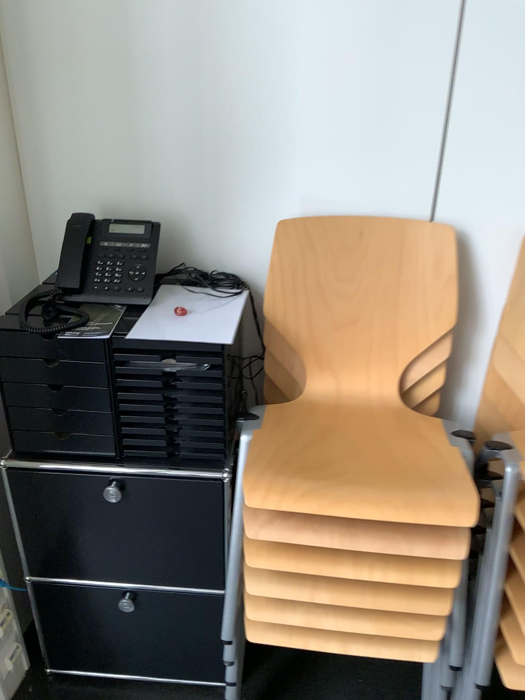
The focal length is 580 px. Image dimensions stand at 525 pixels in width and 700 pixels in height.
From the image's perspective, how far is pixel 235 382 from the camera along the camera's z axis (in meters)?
1.58

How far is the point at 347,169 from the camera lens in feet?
4.33

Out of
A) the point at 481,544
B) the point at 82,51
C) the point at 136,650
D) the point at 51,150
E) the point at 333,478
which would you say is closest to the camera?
the point at 333,478

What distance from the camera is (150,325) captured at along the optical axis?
1188 mm

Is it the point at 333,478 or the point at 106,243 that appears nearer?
the point at 333,478

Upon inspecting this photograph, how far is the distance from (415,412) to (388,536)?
0.39 meters

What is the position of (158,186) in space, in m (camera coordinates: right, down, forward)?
(-0.25, -0.38, 1.41)

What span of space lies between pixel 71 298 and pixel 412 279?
76 centimetres

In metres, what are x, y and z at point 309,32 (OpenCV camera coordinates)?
(0.10, -0.65, 1.21)

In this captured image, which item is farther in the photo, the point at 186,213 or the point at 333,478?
the point at 186,213

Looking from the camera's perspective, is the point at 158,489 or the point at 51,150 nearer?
the point at 158,489

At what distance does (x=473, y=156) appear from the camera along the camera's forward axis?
1.26 meters

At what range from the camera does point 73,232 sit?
1483 mm

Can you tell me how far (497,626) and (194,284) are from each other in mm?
996

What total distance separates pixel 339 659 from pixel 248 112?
1.49 meters

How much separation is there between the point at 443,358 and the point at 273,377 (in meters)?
0.41

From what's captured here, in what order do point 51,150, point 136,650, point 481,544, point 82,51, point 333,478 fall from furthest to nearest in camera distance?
point 136,650 > point 51,150 > point 82,51 > point 481,544 > point 333,478

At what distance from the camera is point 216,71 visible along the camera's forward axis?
4.18ft

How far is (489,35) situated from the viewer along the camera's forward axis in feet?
3.81

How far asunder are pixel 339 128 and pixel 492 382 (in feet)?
2.25

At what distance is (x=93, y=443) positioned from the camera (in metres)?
1.33

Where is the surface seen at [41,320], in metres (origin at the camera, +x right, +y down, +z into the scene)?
(-0.45, -0.05, 1.19)

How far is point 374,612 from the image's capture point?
1167mm
